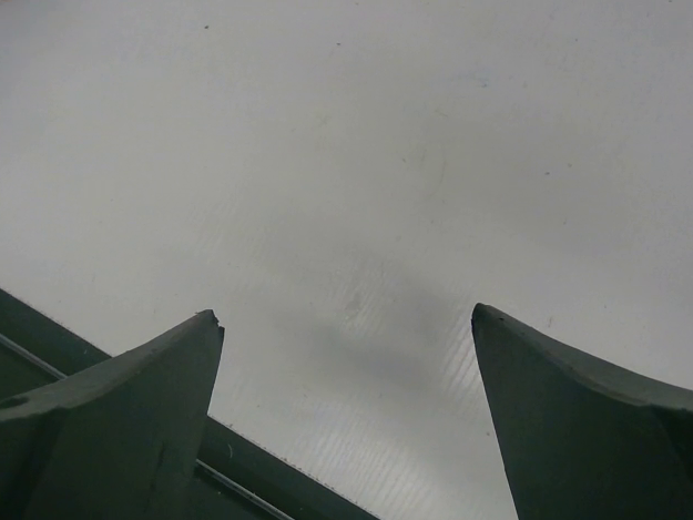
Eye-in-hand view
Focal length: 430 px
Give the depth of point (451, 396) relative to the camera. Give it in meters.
Estimated at 0.285 m.
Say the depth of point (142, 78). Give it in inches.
13.5 in or so.
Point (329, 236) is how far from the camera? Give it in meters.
About 0.309 m from the camera.
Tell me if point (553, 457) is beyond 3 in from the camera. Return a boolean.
true
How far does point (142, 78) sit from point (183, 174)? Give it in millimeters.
Roughly 90 mm.
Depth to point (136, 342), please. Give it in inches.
Roughly 12.5 in from the viewpoint.
